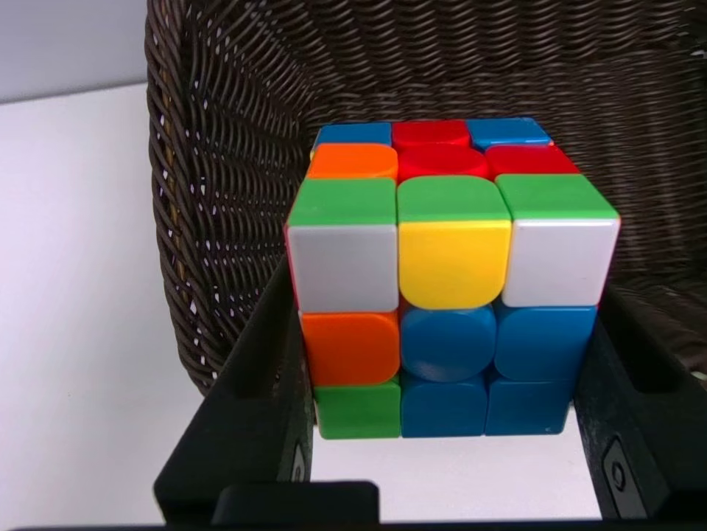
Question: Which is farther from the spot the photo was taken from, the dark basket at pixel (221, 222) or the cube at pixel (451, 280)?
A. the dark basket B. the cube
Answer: A

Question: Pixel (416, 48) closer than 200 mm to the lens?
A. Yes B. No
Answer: B

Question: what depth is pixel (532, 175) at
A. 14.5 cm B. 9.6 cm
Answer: B

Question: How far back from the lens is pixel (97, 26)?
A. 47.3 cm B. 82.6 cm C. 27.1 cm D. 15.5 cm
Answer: C

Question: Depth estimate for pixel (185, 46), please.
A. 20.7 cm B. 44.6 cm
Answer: A

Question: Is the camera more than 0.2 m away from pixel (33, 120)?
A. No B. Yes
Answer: B

